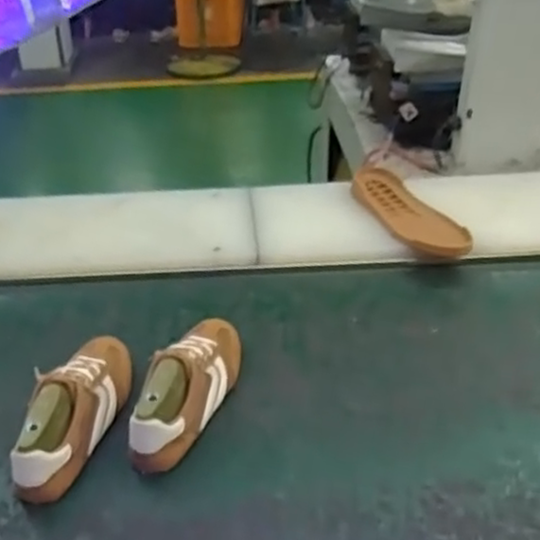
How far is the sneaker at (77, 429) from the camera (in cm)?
90.6
